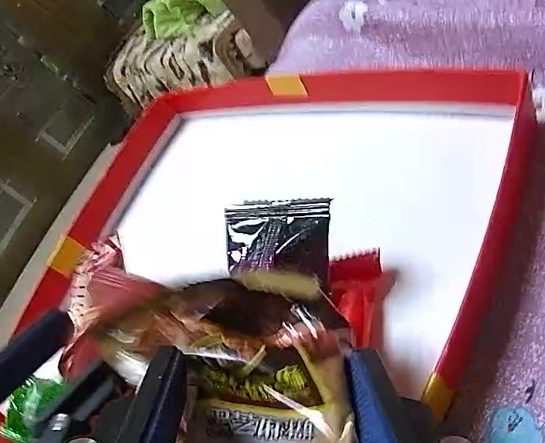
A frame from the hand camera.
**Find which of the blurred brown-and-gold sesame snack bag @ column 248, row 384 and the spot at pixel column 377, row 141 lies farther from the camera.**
I think the spot at pixel column 377, row 141.

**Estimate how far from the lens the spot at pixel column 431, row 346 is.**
Maybe 15.5 centimetres.

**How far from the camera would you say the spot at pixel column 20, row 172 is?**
268.4 centimetres or so.

